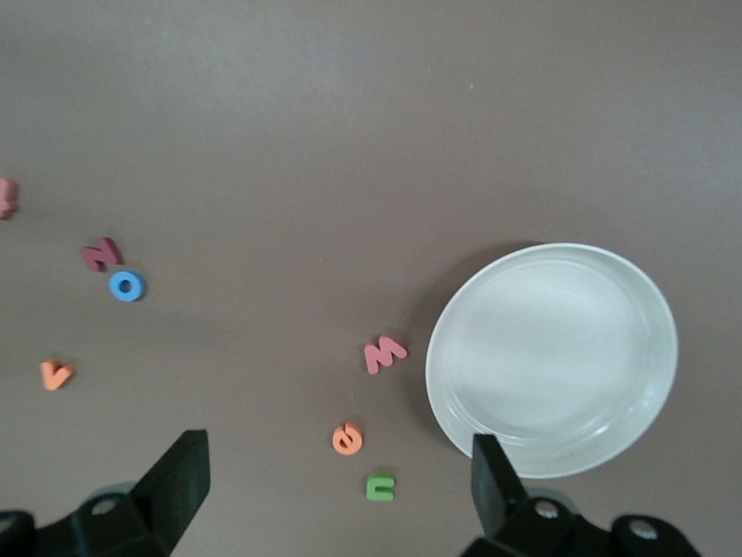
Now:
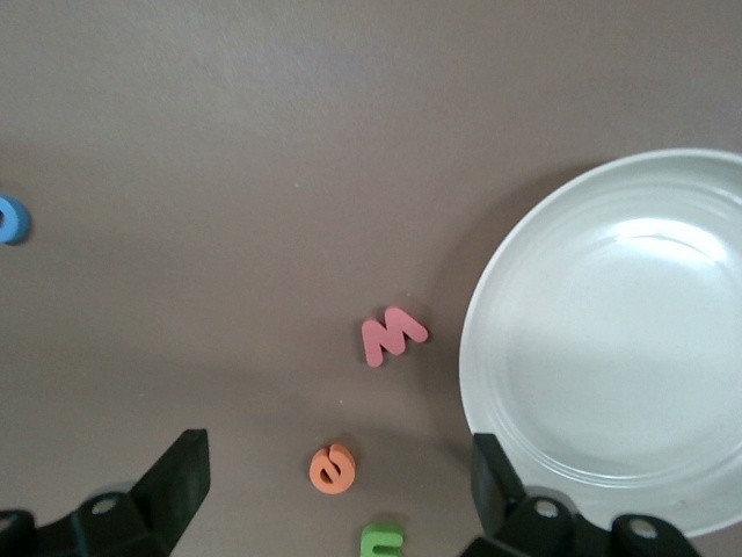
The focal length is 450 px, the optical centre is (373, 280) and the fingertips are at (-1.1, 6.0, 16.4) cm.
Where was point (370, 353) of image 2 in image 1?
[370, 365]
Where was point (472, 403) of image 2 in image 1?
[435, 397]
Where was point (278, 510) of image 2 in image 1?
[312, 466]
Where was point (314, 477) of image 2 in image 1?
[335, 444]
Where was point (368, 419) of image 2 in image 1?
[369, 406]
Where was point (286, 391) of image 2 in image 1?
[315, 390]
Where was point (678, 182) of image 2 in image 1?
[568, 258]
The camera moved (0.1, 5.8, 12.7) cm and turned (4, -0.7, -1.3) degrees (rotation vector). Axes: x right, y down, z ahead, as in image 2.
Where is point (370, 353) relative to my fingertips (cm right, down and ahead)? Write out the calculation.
Match in image 1: (370, 365)
Lens distortion: small
Without the rotation = (370, 365) rotated by (-4, 0.7, 1.3) degrees = (373, 398)
Disparity in y = 398 - 353 = 45 px
Pixels from centre = 398 - 280 = 118 px
Depth = (focal length * move down - pixels from centre * move ahead) / disparity = (450 * 5.8 - 118 * 12.7) / 45 = (2610 - 1498.6) / 45 = 1111.4 / 45 = 24.7 cm
Right of the camera = (x - centre x) * depth / focal length = (370 - 373) * 24.7 / 450 = -0.2 cm
Down from the camera = (y - centre y) * depth / focal length = (353 - 280) * 24.7 / 450 = 4.0 cm
From the fingertips = (right, down, depth) - fingertips = (-0.2, 4.0, 24.7) - (-1.1, 6.0, 16.4) = (0.9, -2.0, 8.3) cm
Would the fingertips close on that exact spot? no
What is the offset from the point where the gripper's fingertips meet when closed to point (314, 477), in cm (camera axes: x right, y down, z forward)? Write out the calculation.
Match in image 1: (335, 444)
Lens distortion: small
Without the rotation = (335, 444) rotated by (-4, 0.7, 1.3) degrees = (335, 480)
Disparity in x = 335 - 314 = 21 px
Pixels from centre = 335 - 373 = -38 px
Depth = (focal length * move right - pixels from centre * move ahead) / disparity = (450 * 0.1 - (-38) * 12.7) / 21 = (45 - (-482.6)) / 21 = 527.6 / 21 = 25.1 cm
Right of the camera ~ -3.4 cm
Down from the camera ~ 11.1 cm
From the fingertips = (right, down, depth) - fingertips = (-3.4, 11.1, 25.1) - (-1.1, 6.0, 16.4) = (-2.3, 5.1, 8.7) cm
Would the fingertips close on that exact spot? no
